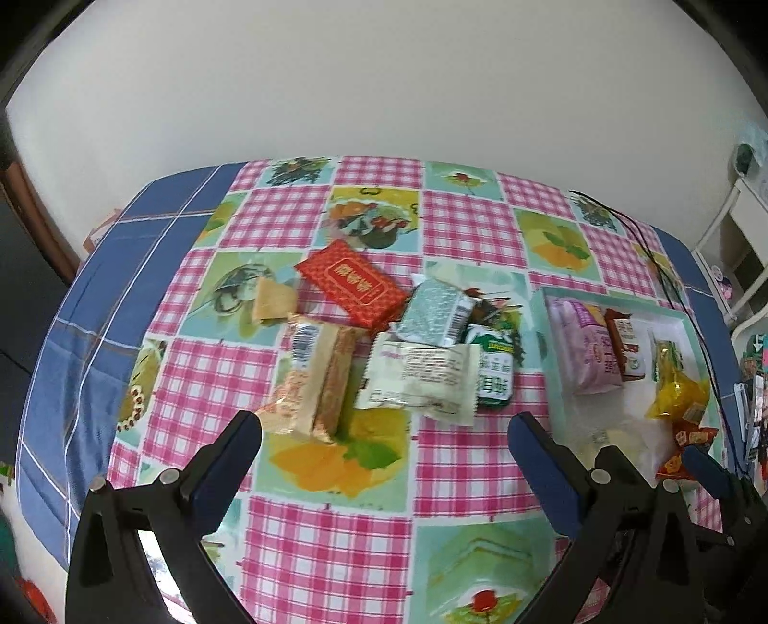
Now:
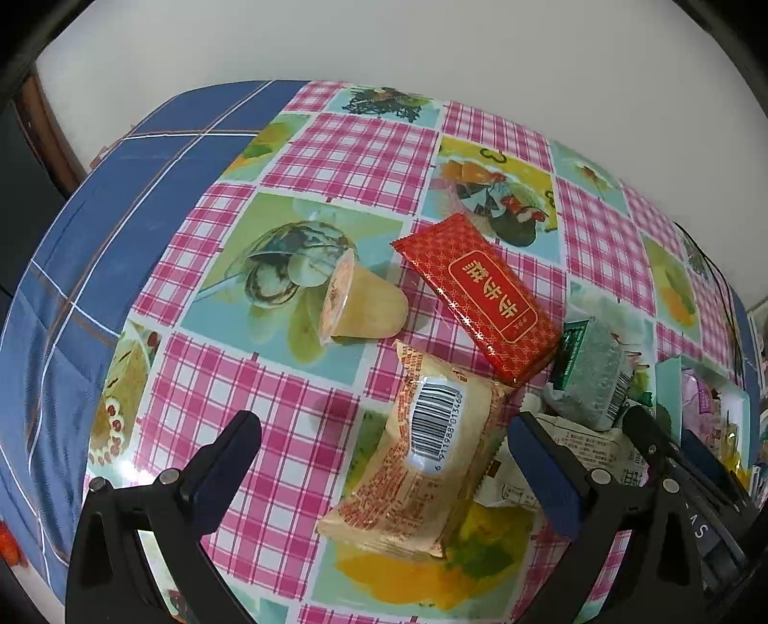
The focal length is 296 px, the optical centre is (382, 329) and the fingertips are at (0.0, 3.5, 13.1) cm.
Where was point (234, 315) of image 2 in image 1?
[209, 322]
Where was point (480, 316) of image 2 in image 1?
[345, 294]
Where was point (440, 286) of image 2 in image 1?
[319, 283]
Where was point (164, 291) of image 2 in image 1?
[167, 317]
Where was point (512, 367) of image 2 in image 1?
[367, 318]
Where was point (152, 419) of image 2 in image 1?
[163, 389]
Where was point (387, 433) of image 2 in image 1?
[290, 365]
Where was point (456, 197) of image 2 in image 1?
[337, 228]
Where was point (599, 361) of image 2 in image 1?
[434, 302]
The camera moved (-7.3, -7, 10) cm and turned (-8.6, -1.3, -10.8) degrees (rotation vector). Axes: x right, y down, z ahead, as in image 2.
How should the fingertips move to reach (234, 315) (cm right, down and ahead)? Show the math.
In image 1: (209, 322)
Lens distortion: too large to triangulate
Depth ≈ 15.8 cm
Right of the camera ≈ -8.7 cm
Down from the camera ≈ -0.8 cm
Offset = (right, down, depth) - fingertips = (-8.7, -0.8, 15.8) - (0.0, 3.5, 13.1) = (-8.7, -4.3, 2.7) cm
Would closing now pinch that exact spot? no
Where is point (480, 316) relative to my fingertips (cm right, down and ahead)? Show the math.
In image 1: (345, 294)
Lens distortion: small
Corrected for the turn = (345, 294) rotated by (8.6, 1.3, 10.8) degrees = (362, 242)
Parallax in x = 362 - 480 = -118 px
Pixels from centre = 362 - 382 = -20 px
Depth = (focal length * move right - pixels from centre * move ahead) / parallax = (296 * (-7.3) - (-20) * 10) / (-118) = (-2160.8 - (-200)) / (-118) = -1960.8 / (-118) = 16.6 cm
Right of the camera ≈ 5.7 cm
Down from the camera ≈ -0.8 cm
Offset = (right, down, depth) - fingertips = (5.7, -0.8, 16.6) - (0.0, 3.5, 13.1) = (5.7, -4.3, 3.5) cm
Would closing now pinch that exact spot? no
